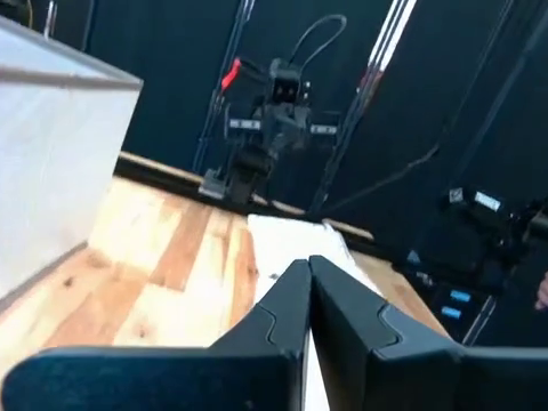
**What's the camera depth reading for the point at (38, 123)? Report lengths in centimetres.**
Approximately 26.3 centimeters

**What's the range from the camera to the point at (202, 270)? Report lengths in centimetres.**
Approximately 49.9 centimeters

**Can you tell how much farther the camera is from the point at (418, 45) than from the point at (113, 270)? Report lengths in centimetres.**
Approximately 73.7 centimeters

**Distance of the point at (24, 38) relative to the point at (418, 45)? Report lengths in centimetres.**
Approximately 111.0 centimeters

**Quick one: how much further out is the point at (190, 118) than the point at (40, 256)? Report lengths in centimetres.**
Approximately 94.0 centimeters

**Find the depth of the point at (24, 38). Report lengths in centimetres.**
Approximately 39.8 centimeters

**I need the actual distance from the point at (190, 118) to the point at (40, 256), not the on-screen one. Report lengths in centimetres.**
Approximately 100.7 centimeters

